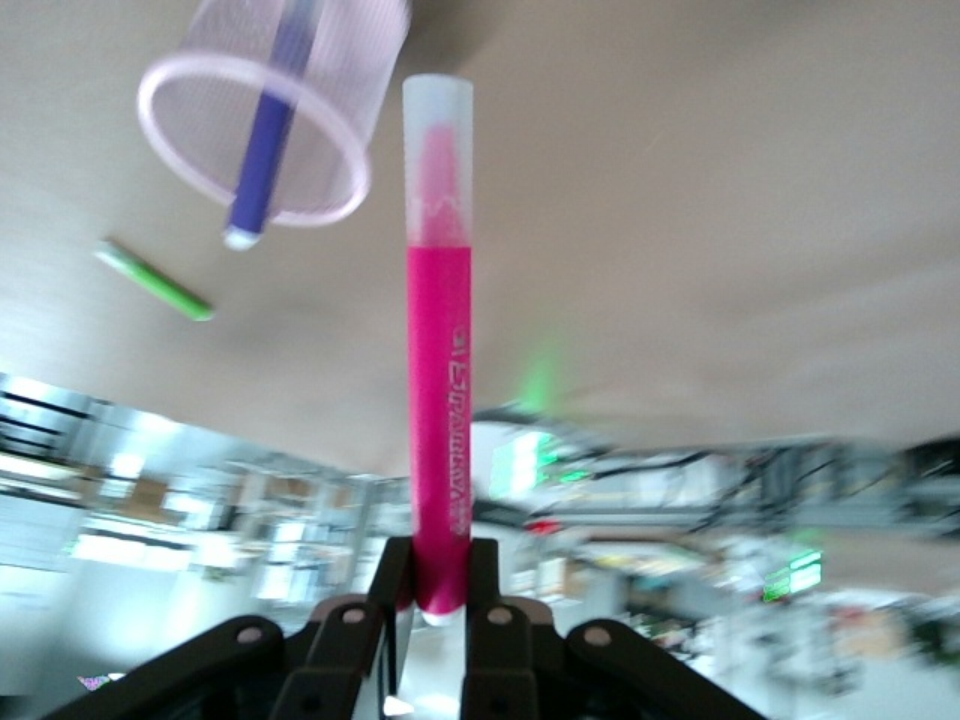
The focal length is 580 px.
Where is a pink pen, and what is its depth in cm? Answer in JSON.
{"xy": [441, 329], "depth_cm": 12.8}
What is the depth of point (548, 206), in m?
0.377
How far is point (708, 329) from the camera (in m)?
0.494
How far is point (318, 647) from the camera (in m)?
0.108
